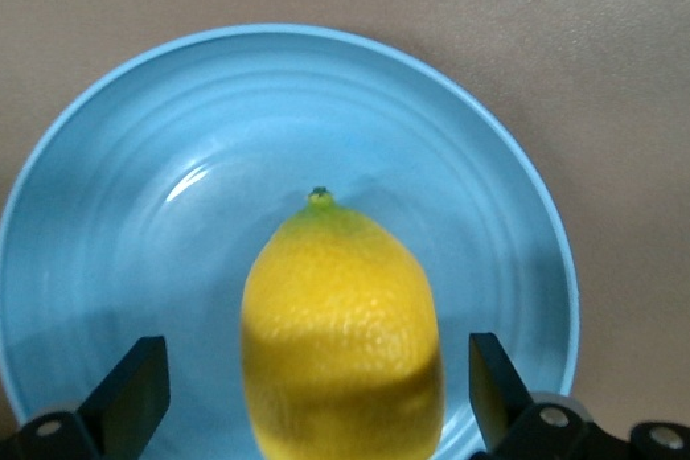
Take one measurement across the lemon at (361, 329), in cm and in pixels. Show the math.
True size: about 5.3 cm
Edge pixels: (241, 329), (436, 329)
Size in the image = 436 - 241 = 195 px
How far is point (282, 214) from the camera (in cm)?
18.2
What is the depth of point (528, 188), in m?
0.161
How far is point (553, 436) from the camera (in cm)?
9.8
